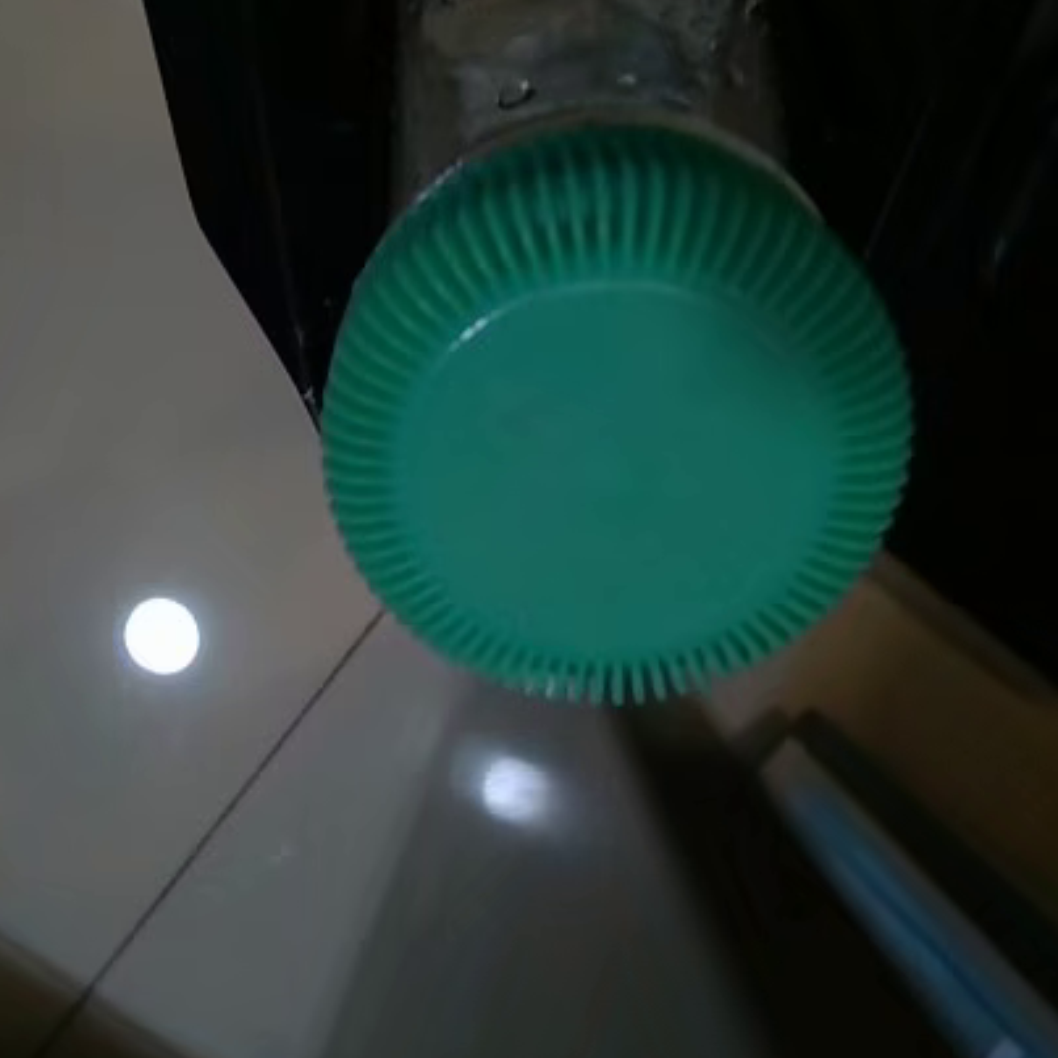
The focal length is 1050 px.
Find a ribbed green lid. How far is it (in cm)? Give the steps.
Pixel: (615, 423)
Edge pixels: (388, 608), (825, 230)
Size in the image = sqrt((825 - 388)**2 + (608 - 230)**2) = 578 px
Actual size ~ 3.5 cm
Depth = focal length * actual size / size in the image = 1050 * 3.5 / 578 = 6.4 cm
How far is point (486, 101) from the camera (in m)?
0.071
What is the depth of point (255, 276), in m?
0.075
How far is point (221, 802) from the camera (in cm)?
67.2
